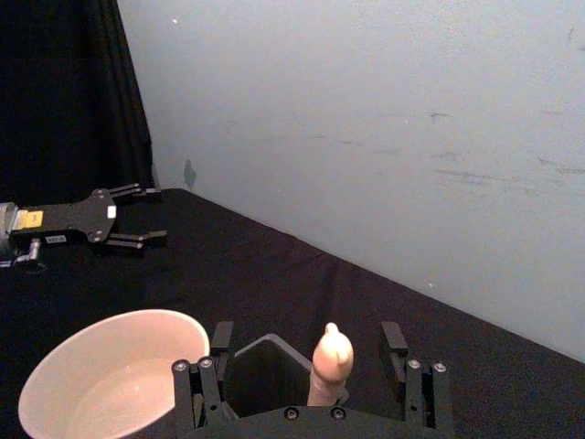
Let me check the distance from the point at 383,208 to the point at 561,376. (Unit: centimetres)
roughly 24.9 centimetres

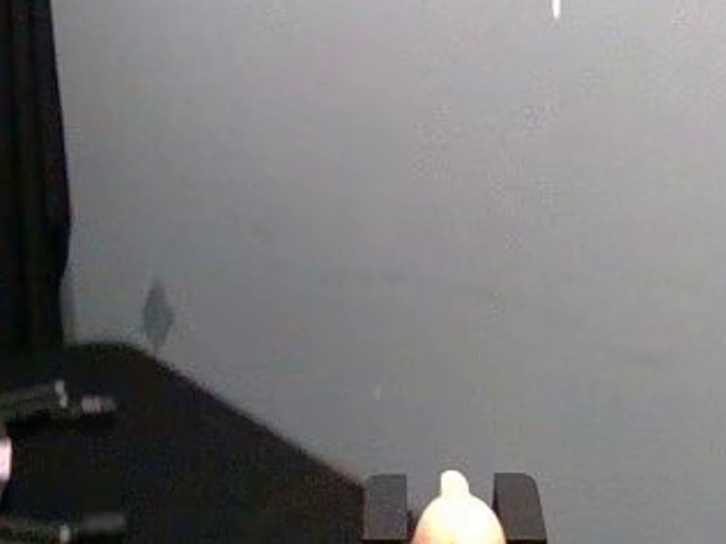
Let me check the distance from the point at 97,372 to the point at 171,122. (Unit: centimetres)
roughly 25.7 centimetres

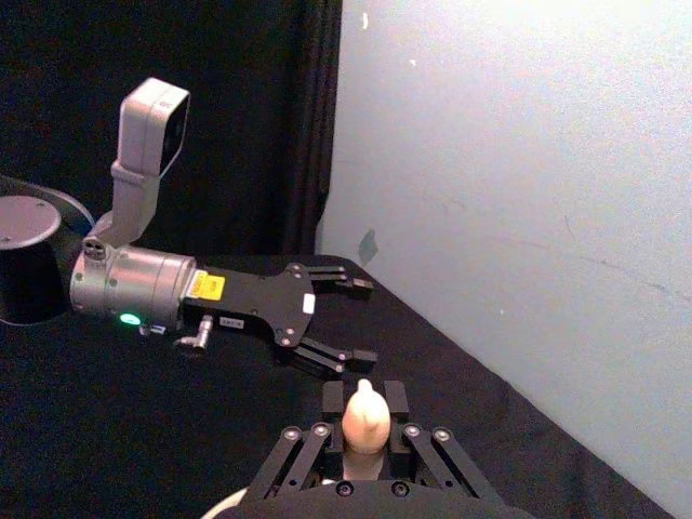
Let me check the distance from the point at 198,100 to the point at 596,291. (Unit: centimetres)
roughly 75.0 centimetres

